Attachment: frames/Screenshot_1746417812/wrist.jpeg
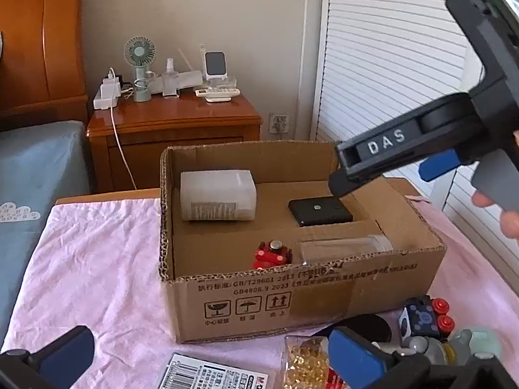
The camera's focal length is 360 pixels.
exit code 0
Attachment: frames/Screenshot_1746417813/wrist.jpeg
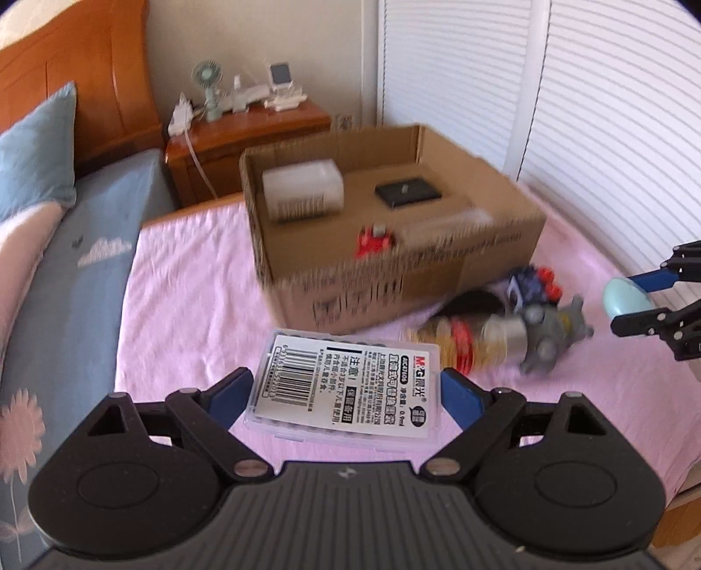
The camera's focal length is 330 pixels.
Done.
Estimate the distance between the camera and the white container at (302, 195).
roughly 32.4 cm
